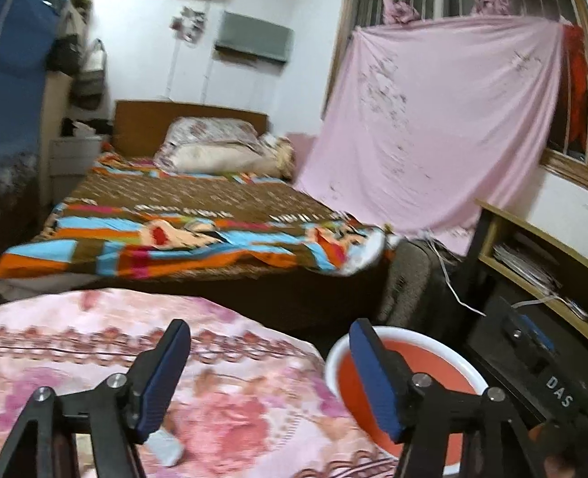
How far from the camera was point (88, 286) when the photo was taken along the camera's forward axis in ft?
1.497

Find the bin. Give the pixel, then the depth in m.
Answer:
[448,374], 0.377 m

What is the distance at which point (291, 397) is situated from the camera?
21.1 centimetres

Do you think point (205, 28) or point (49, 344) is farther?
point (205, 28)

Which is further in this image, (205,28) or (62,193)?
(205,28)

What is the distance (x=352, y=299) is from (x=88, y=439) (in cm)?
82.5

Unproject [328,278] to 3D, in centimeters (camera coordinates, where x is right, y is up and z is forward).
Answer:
(9.8, -11.1, 77.9)

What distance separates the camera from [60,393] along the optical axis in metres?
0.138

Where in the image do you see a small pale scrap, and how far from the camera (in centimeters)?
[169, 448], 13.6 centimeters

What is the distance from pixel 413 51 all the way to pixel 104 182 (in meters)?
1.798

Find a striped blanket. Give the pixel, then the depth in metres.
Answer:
(190, 234), 0.824 metres

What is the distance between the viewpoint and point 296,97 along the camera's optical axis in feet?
7.152

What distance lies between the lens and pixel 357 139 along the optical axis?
1.536 m

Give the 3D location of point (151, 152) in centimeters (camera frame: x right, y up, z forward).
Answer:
(-119.1, 75.8, 205.8)

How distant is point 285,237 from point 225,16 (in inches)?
91.28

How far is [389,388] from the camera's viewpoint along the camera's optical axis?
0.071m

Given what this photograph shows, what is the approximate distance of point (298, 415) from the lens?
19.4 centimetres

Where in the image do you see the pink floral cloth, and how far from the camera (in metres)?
(249, 423), 0.178 metres

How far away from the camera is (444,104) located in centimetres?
104.2

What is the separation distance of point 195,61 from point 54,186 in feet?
5.260

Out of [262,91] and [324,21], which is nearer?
[324,21]
